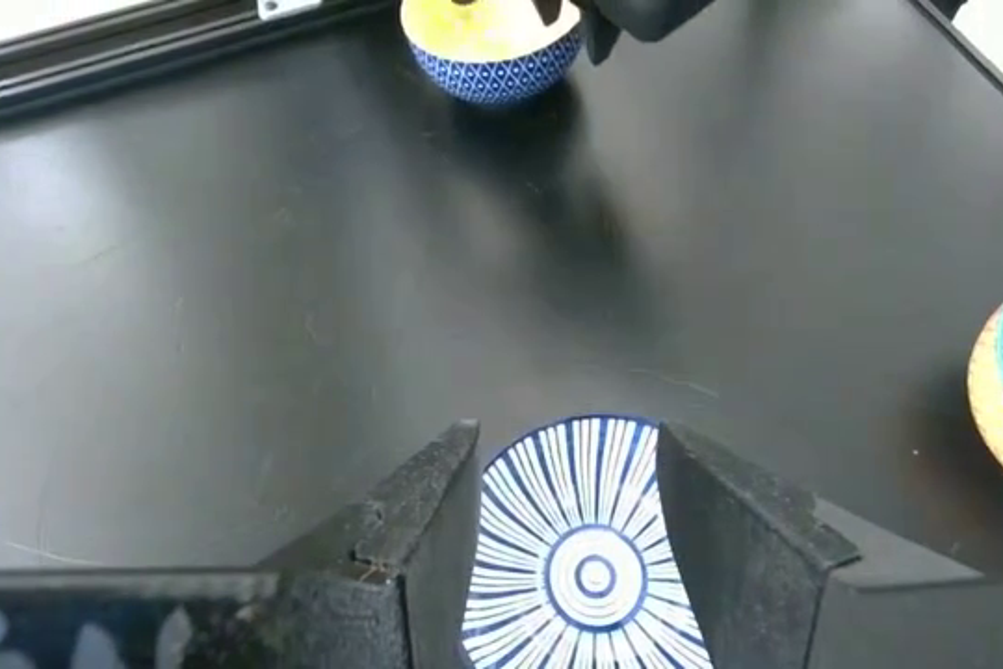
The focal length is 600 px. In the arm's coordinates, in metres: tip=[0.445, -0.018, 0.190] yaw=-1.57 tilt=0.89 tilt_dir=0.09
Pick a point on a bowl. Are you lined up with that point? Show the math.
Bowl: pixel (589, 528)
Spot straight below the gripper: (590, 590)
Error right in the image: about 0.002 m
Error up in the image: about 0.026 m
Image right, in the arm's axes = (cos(yaw), sin(yaw)) = (cos(-1.57), sin(-1.57)) = (0.001, -1.000)
Image up, in the arm's axes = (-sin(yaw), cos(yaw)) = (1.000, 0.001)
Move = error right * image right + error up * image up = 0.002 * (0.001, -1.000) + 0.026 * (1.000, 0.001) = (0.026, -0.002) m
New position = tip + move = (0.445, -0.018) + (0.026, -0.002) = (0.471, -0.020) m
Length of the move = sqrt(0.026^2 + (-0.002)^2) = 0.026 m
Lined up (within 0.02 m)? 0.026 >= 0.02, so no
